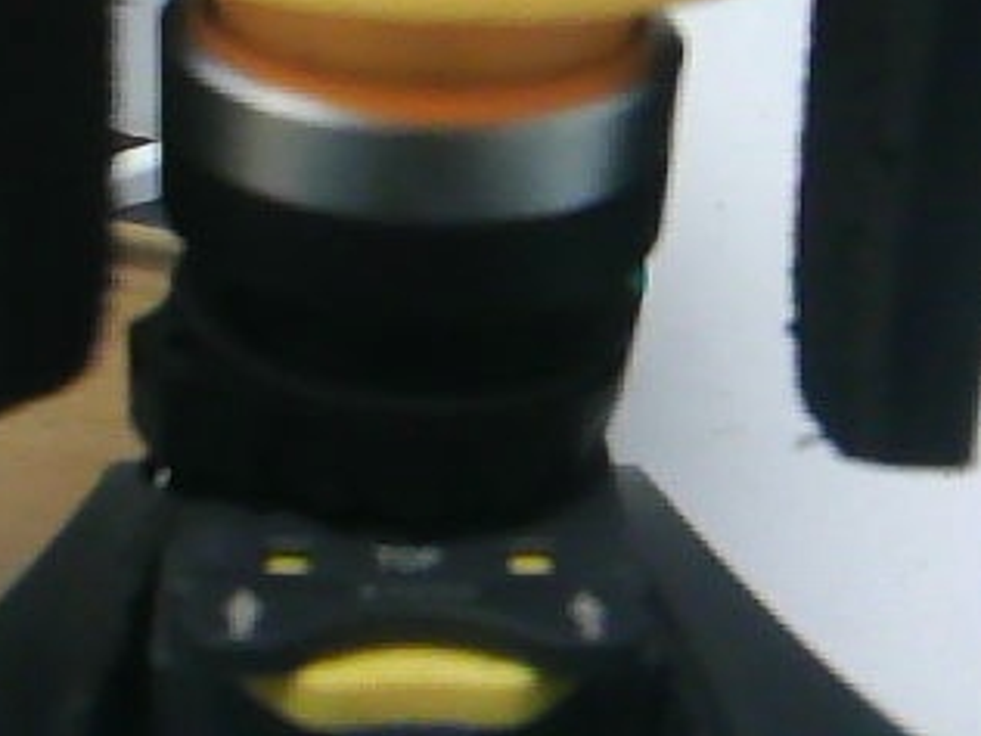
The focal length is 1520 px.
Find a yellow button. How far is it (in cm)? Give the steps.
Position in the image: (377, 684)
Edge pixels: (253, 691), (563, 685)
Apparent size = sqrt((563 - 253)^2 + (691 - 685)^2) = 310 px
Physical size ≈ 1.8 cm
Depth = focal length * physical size / apparent size = 1520 * 1.8 / 310 = 8.8 cm
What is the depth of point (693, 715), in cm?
8.0
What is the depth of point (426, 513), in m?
0.091
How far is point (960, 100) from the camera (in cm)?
8.0
